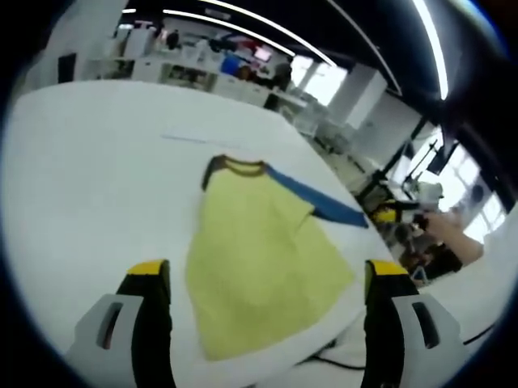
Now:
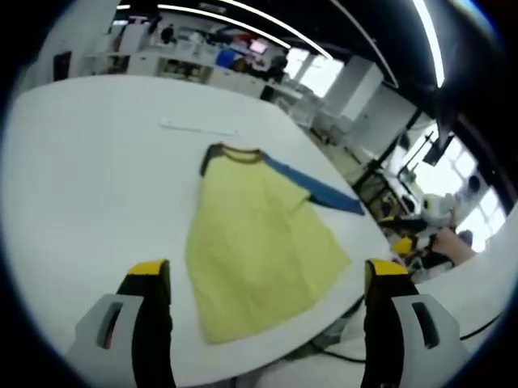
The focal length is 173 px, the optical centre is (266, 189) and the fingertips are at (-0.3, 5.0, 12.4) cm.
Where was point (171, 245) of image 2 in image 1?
[170, 254]
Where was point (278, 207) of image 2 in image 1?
[282, 222]
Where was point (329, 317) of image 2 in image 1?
[331, 332]
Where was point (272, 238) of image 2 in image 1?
[275, 255]
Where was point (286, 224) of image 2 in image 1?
[289, 239]
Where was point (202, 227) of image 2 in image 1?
[203, 242]
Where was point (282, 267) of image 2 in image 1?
[285, 283]
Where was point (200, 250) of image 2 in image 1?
[201, 267]
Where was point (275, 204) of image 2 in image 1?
[279, 218]
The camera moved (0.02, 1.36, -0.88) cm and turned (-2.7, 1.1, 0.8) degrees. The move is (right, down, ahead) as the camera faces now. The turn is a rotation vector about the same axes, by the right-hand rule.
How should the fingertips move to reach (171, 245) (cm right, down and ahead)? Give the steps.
Same point in image 1: (170, 254)
Lens distortion: too large to triangulate
Depth ≈ 22.0 cm
Right of the camera ≈ -14.3 cm
Down from the camera ≈ 8.4 cm
From the fingertips = (right, down, depth) - fingertips = (-14.3, 8.4, 22.0) - (-0.3, 5.0, 12.4) = (-14.0, 3.4, 9.6) cm
Between the fingers? no
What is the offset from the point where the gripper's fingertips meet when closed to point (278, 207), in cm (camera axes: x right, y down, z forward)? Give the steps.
Same point in image 1: (282, 222)
Lens distortion: small
Without the rotation = (282, 222) rotated by (2.7, -1.1, -0.8) degrees = (279, 213)
Disparity in y = 213 - 207 = 6 px, too small to triangulate
Depth ≈ 36.7 cm
Right of the camera ≈ 2.7 cm
Down from the camera ≈ 3.8 cm
From the fingertips = (right, down, depth) - fingertips = (2.7, 3.8, 36.7) - (-0.3, 5.0, 12.4) = (3.0, -1.2, 24.3) cm
Between the fingers? no
